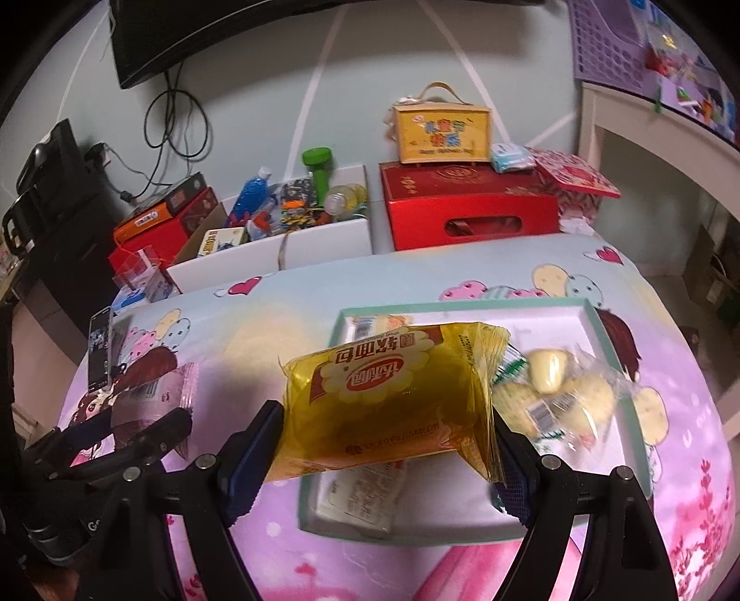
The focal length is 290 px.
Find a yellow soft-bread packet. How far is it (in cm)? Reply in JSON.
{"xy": [388, 393], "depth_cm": 9.0}
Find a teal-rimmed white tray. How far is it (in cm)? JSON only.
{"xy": [596, 323], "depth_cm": 24.3}
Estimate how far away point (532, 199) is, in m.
0.428
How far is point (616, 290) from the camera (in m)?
0.287
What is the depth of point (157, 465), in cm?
8.2
